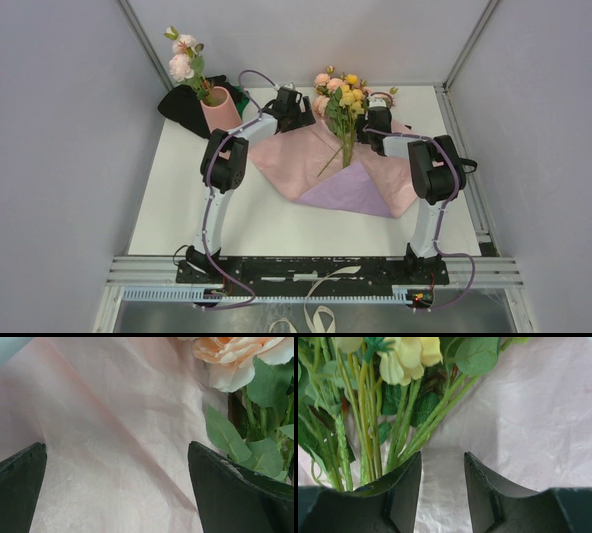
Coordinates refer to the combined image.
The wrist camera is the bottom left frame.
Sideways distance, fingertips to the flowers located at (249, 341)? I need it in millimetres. right 73 millimetres
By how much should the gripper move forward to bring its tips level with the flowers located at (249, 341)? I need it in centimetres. approximately 3.5 centimetres
